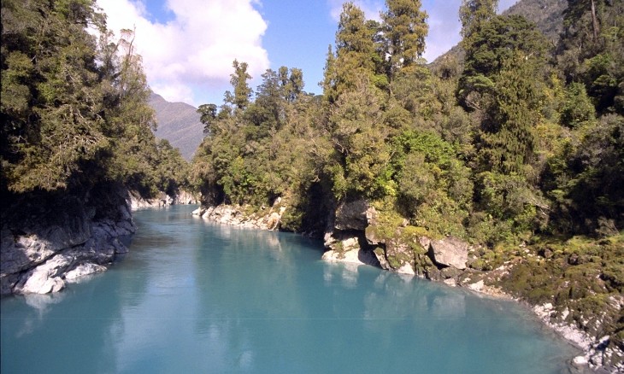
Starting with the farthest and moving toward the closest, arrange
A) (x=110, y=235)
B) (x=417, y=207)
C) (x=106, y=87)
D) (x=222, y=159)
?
(x=222, y=159), (x=110, y=235), (x=417, y=207), (x=106, y=87)

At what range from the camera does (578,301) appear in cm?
1873

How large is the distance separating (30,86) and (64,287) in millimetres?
10585

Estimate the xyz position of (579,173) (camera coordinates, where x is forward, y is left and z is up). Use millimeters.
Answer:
(24344, -15179, 753)

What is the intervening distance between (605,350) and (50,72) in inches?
1050

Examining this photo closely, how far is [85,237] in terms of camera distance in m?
26.9

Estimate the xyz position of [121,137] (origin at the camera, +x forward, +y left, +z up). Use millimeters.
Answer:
(30281, 13443, 3474)

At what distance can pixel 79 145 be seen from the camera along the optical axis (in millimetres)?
21781

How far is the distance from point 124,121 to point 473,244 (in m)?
23.5

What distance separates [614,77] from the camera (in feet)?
91.7

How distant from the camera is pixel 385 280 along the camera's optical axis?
27.3 meters

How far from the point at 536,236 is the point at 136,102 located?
1072 inches

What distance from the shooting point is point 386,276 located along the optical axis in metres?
28.1

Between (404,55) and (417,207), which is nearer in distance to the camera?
(417,207)

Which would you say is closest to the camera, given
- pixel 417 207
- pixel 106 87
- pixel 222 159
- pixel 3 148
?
pixel 3 148

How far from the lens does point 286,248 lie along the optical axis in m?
39.1

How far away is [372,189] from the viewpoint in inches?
1171

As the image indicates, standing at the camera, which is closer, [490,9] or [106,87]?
[106,87]

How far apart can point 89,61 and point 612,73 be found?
32.9 meters

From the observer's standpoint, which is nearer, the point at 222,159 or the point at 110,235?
the point at 110,235

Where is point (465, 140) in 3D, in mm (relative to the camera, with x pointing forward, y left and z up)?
(30141, -10795, 3278)

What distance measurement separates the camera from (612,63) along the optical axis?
28156 mm

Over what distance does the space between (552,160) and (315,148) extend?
639 inches
